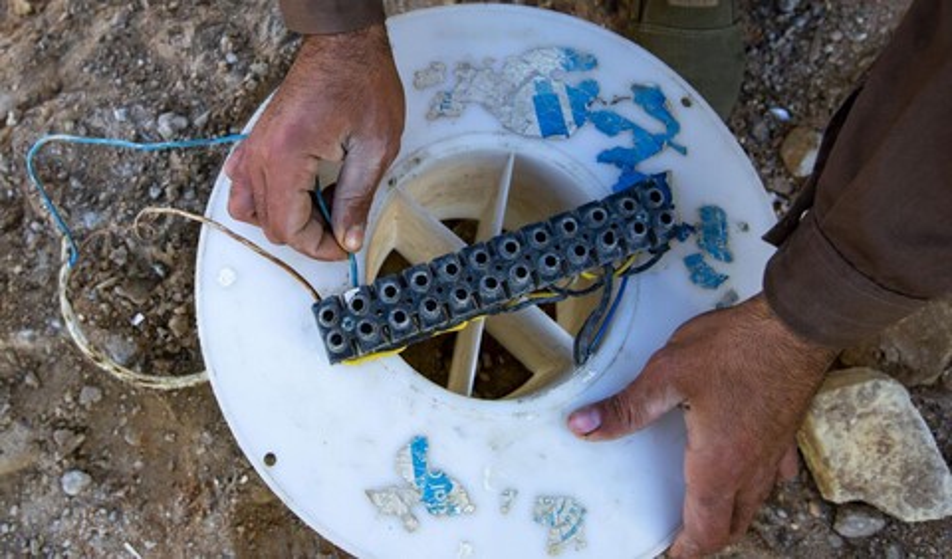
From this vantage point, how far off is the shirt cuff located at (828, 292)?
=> Roughly 75.0 centimetres.
